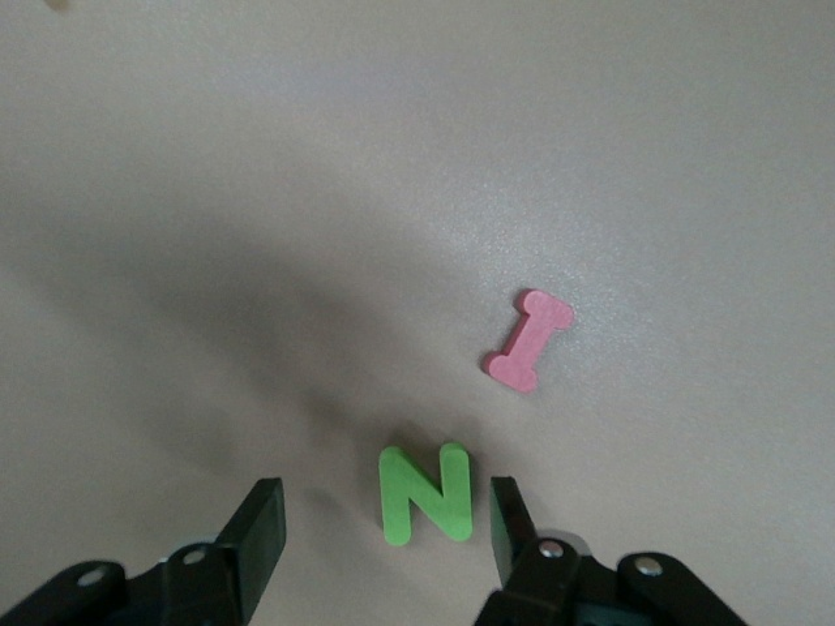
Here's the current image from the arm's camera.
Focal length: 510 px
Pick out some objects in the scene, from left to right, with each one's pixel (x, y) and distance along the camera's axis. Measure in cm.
green letter N: [402, 481]; 16.2 cm
pink letter I: [543, 313]; 15.8 cm

